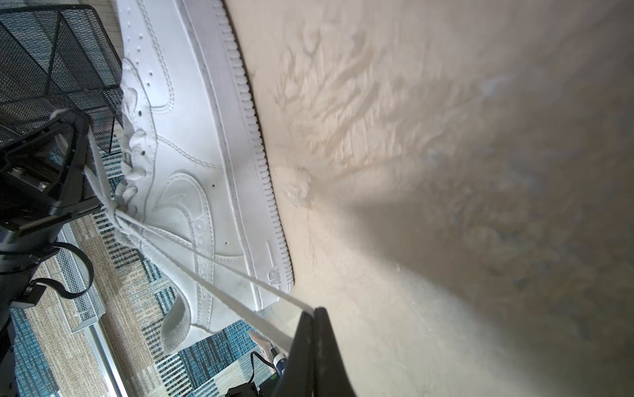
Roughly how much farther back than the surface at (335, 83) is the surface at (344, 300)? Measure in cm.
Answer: ~6 cm
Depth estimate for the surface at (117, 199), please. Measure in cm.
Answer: ~16 cm
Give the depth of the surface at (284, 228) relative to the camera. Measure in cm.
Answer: ~19 cm
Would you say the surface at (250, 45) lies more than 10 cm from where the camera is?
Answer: Yes
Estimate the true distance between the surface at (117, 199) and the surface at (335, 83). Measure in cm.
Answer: ~17 cm
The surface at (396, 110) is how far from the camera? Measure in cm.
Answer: ~7 cm
